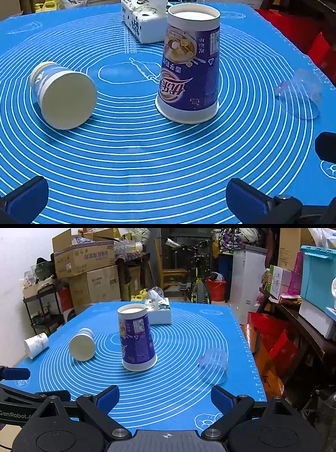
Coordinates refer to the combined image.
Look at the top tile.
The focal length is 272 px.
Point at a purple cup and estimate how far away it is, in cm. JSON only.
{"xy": [189, 70], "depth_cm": 27.7}
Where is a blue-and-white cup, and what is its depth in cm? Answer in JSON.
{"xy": [64, 99], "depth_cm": 28.8}
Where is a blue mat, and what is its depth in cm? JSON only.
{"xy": [131, 168], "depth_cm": 26.8}
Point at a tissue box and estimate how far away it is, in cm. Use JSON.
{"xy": [144, 22], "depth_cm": 44.7}
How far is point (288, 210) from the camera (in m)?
0.080
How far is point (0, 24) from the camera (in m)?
0.616
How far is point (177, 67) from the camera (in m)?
0.281
